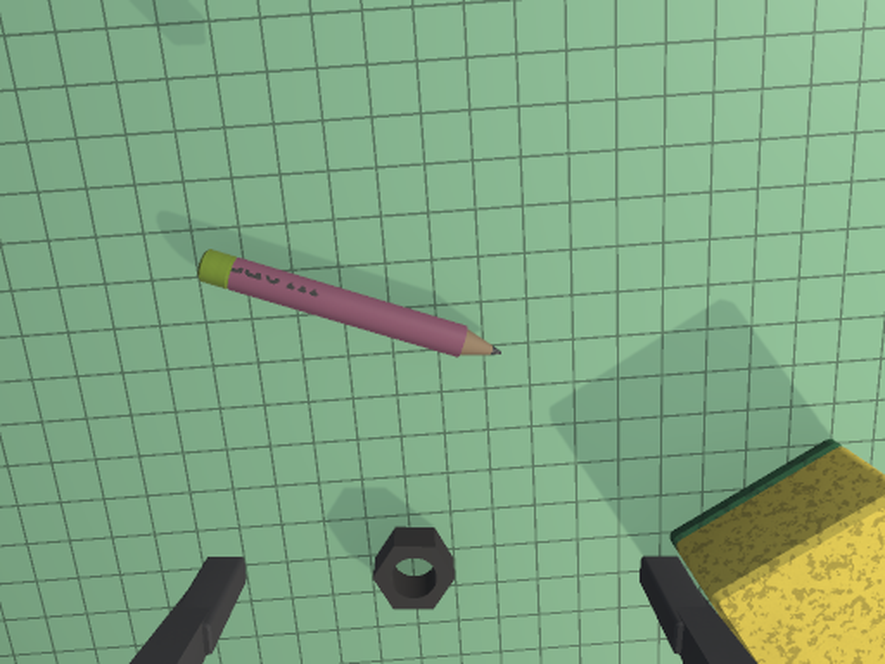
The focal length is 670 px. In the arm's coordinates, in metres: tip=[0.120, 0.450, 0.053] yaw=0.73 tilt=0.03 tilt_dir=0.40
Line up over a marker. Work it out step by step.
Marker: at (339, 305)
Going straight down, the gripper lands at: (436, 426)
Offset right in the picture ≈ -0.032 m
Offset up in the picture ≈ 0.047 m
Picture right, in the arm's axes = (cos(yaw), sin(yaw)) = (cos(0.73), sin(0.73)) = (0.745, 0.667)
Picture up, in the arm's axes = (-sin(yaw), cos(yaw)) = (-0.667, 0.745)
Move = offset right × picture right + offset up × picture up = -0.032 × (0.745, 0.667) + 0.047 × (-0.667, 0.745) = (-0.055, 0.014) m
Goal = tip + move = (0.120, 0.450) + (-0.055, 0.014) = (0.065, 0.464) m
Distance to move = √((-0.055)² + 0.014²) = 0.057 m
Lined up already (within 0.02 m)? 0.057 ≥ 0.02, so no
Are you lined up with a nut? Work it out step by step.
Nut: at (407, 585)
Going straight down, the gripper lands at: (436, 426)
Offset right in the picture ≈ -0.011 m
Offset up in the picture ≈ -0.061 m
Picture right, in the arm's axes = (cos(yaw), sin(yaw)) = (cos(0.73), sin(0.73)) = (0.745, 0.667)
Picture up, in the arm's axes = (-sin(yaw), cos(yaw)) = (-0.667, 0.745)
Move = offset right × picture right + offset up × picture up = -0.011 × (0.745, 0.667) + (-0.061) × (-0.667, 0.745) = (0.032, -0.053) m
Goal = tip + move = (0.120, 0.450) + (0.032, -0.053) = (0.152, 0.397) m
Distance to move = √(0.032² + (-0.053)²) = 0.062 m
Lined up (within 0.02 m)? 0.062 ≥ 0.02, so no
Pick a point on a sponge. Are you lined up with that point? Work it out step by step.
Sponge: at (797, 561)
Going straight down, the gripper lands at: (436, 426)
Offset right in the picture ≈ 0.114 m
Offset up in the picture ≈ -0.031 m
Picture right, in the arm's axes = (cos(yaw), sin(yaw)) = (cos(0.73), sin(0.73)) = (0.745, 0.667)
Picture up, in the arm's axes = (-sin(yaw), cos(yaw)) = (-0.667, 0.745)
Move = offset right × picture right + offset up × picture up = 0.114 × (0.745, 0.667) + (-0.031) × (-0.667, 0.745) = (0.106, 0.053) m
Goal = tip + move = (0.120, 0.450) + (0.106, 0.053) = (0.226, 0.503) m
Distance to move = √(0.106² + 0.053²) = 0.119 m
Lined up (within 0.02 m)? 0.119 ≥ 0.02, so no
